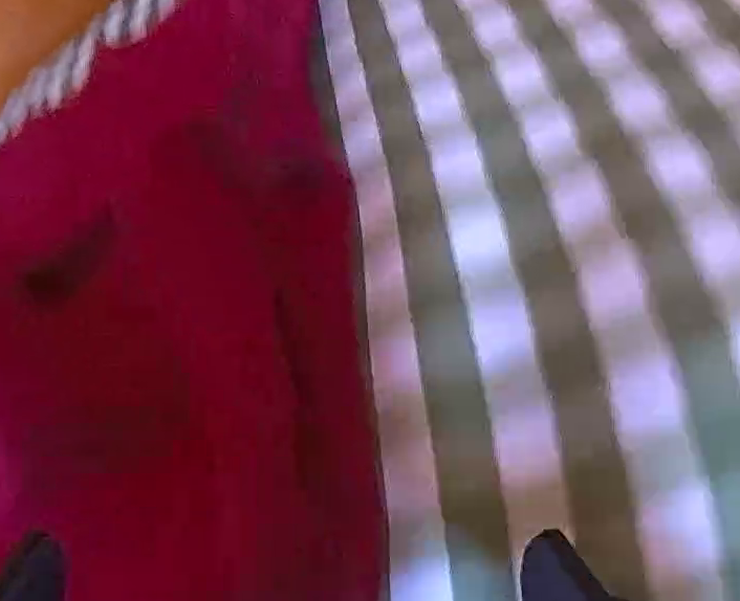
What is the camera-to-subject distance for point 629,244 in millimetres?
160

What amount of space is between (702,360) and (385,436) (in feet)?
0.28

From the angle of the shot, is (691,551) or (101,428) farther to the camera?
(101,428)

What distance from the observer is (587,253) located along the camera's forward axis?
0.17 metres

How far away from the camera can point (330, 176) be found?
225 mm

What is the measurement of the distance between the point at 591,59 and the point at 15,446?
0.800 ft

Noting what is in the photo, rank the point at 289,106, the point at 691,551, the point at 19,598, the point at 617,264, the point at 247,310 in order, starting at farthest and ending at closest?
the point at 289,106
the point at 247,310
the point at 617,264
the point at 691,551
the point at 19,598

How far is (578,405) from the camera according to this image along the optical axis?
14.8 centimetres

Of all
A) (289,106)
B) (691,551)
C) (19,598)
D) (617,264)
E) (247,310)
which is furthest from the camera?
(289,106)

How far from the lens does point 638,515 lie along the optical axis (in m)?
0.13

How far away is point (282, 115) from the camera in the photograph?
0.25 meters

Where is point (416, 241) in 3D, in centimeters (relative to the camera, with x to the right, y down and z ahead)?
(1.4, -1.8, 19.6)

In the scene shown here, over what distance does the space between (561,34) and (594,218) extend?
0.08m

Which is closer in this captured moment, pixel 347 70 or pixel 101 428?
pixel 101 428

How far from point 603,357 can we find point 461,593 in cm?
6.5

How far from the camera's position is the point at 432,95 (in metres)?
0.22

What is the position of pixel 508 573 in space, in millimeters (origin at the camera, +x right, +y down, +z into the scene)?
(33, 62, 137)

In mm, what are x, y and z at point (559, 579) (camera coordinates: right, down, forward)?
(32, 44, 94)

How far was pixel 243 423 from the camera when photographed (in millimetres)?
174

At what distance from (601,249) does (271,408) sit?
0.327 ft

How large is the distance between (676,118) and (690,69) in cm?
2.1

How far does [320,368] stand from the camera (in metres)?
0.19
